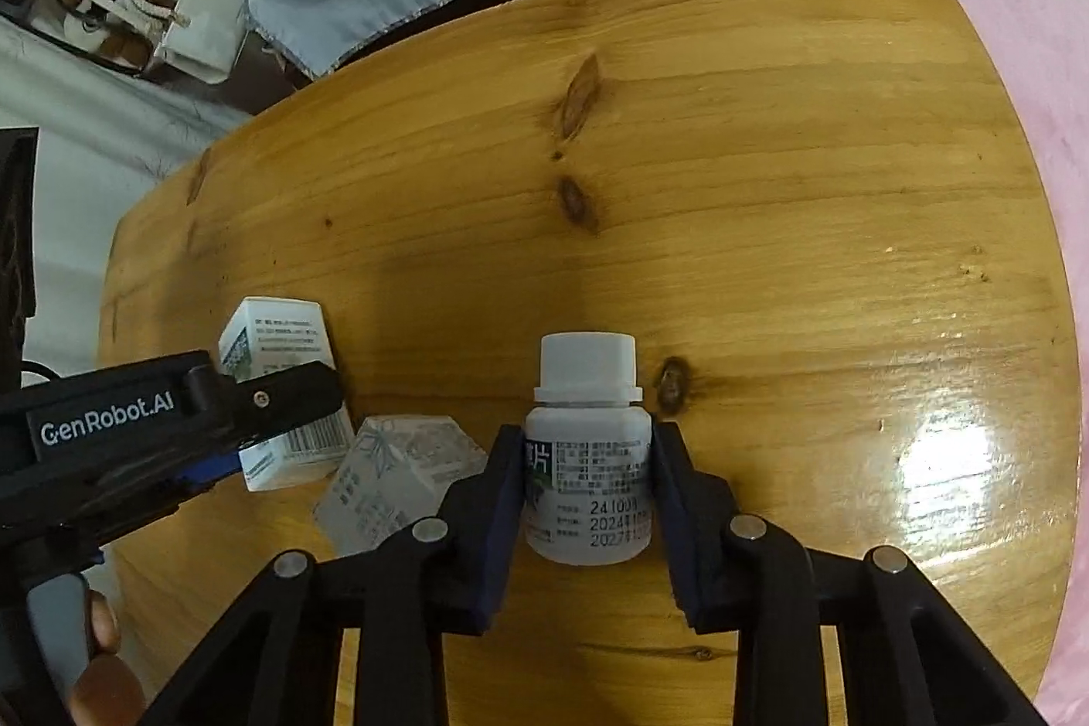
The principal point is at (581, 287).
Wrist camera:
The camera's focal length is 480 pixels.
What are the camera-frame x, y, z coordinates of the bottle, in mm? The axes are x right, y down, z forward.
(0, 27, 101)

